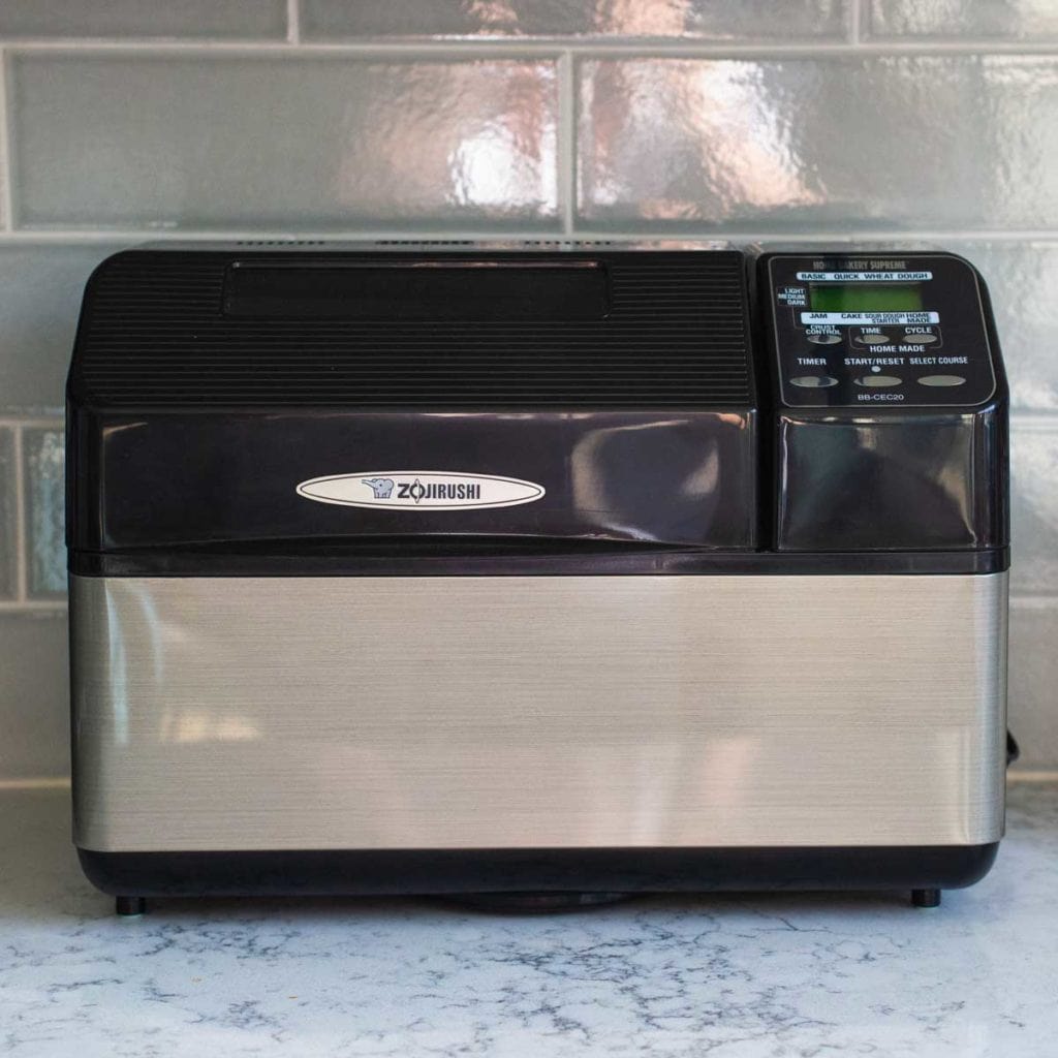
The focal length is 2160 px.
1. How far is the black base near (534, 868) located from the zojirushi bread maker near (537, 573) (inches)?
Around 5.7 in.
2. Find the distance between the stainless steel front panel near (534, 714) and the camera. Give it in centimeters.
The depth is 105.2 cm.
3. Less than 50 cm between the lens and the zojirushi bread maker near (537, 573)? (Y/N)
N
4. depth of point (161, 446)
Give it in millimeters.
Maybe 1039 mm.
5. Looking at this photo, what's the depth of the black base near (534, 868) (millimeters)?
1060 mm or so.
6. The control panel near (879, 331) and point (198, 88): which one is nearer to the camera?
Looks like the control panel near (879, 331).
